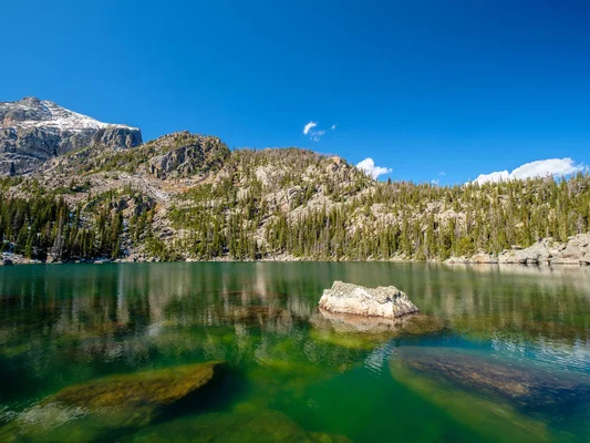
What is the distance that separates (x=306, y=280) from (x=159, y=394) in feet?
168

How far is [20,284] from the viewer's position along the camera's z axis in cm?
5382

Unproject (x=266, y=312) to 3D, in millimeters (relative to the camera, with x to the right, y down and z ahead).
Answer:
(-3131, 9835, 33370)

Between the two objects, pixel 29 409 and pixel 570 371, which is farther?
pixel 570 371

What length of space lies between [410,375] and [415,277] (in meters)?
54.5

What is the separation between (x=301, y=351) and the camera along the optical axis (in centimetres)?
2143

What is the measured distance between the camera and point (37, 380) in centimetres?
1604

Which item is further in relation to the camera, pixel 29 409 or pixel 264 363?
pixel 264 363

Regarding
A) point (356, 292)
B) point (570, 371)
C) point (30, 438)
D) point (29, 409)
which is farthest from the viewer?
point (356, 292)

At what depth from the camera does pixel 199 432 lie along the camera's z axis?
11.5 metres

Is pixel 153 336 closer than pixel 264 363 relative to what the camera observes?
No

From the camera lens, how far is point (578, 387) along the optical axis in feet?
52.7

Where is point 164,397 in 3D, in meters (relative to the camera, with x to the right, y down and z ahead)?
(-5.96, 8.01, 14.01)

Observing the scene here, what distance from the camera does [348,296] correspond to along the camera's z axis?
1335 inches

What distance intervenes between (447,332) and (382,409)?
14.5 meters

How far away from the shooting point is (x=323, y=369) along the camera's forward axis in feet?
60.9

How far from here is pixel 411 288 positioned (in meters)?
50.5

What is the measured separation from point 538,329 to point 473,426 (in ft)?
64.4

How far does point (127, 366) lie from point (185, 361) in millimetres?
3236

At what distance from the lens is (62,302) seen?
37386 mm

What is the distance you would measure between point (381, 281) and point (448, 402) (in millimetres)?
44942

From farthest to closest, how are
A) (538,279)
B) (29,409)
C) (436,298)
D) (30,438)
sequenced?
(538,279) → (436,298) → (29,409) → (30,438)

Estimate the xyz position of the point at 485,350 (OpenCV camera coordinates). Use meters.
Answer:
(12.75, 8.73, 21.65)
